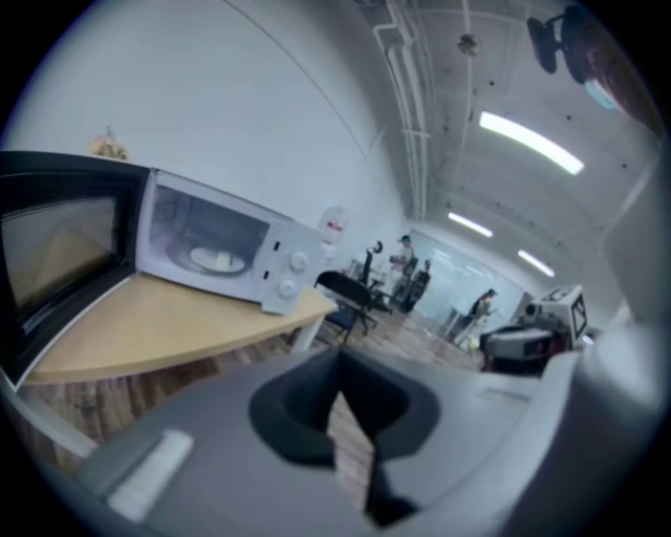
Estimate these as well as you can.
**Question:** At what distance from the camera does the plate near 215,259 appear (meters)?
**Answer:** 0.37 metres

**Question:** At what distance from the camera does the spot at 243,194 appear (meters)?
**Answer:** 0.96 metres

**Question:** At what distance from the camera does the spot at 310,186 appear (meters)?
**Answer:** 1.44 metres

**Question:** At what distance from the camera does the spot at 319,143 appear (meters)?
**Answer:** 1.24 metres

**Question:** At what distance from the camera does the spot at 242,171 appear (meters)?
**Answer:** 0.88 metres

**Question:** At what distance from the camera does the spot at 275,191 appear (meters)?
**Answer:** 1.16 metres

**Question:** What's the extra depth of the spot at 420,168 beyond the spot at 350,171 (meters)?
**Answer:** 0.55 metres

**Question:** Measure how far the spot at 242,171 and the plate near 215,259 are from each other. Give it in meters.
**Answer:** 0.86 metres

